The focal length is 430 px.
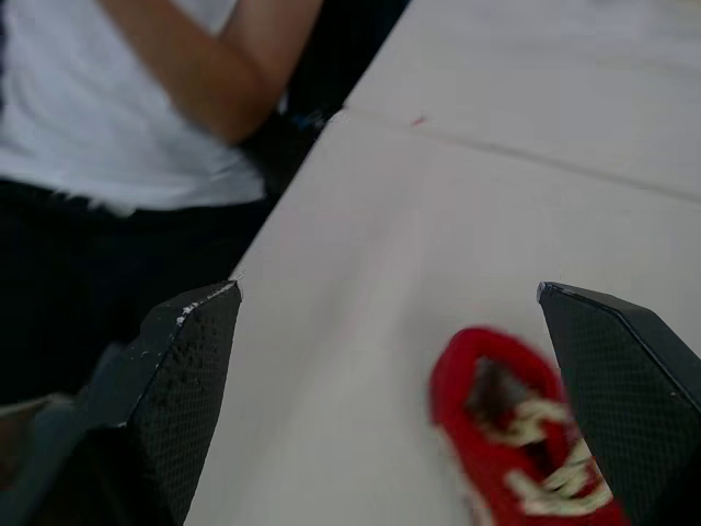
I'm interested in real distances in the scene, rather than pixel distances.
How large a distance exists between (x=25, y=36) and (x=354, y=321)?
1.965 ft

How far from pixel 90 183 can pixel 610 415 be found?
0.676m

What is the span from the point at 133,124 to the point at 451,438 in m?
0.558

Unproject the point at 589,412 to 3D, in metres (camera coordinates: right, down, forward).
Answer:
(0.044, 0.028, 0.079)

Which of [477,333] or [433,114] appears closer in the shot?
[477,333]

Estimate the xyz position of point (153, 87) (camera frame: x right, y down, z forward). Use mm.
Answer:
(-243, -214, 526)

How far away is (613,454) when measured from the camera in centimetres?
7.1

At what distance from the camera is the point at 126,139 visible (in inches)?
22.35

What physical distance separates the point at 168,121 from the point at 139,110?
0.036m

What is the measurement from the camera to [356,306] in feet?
0.807

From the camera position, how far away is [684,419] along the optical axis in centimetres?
5.9

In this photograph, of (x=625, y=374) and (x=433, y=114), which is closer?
(x=625, y=374)

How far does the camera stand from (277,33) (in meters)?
0.496

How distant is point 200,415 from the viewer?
7.3 centimetres

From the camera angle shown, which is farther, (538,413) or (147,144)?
(147,144)

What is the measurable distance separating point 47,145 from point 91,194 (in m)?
0.081

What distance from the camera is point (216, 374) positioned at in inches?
3.24

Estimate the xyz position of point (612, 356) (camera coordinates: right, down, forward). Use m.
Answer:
(0.045, 0.016, 0.073)

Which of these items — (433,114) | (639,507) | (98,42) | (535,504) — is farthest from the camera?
(98,42)

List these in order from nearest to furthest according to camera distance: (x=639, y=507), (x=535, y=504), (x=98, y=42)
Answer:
(x=639, y=507), (x=535, y=504), (x=98, y=42)

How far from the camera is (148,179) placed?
23.43 inches

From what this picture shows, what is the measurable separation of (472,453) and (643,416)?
0.400 feet

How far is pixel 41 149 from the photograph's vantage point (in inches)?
22.82
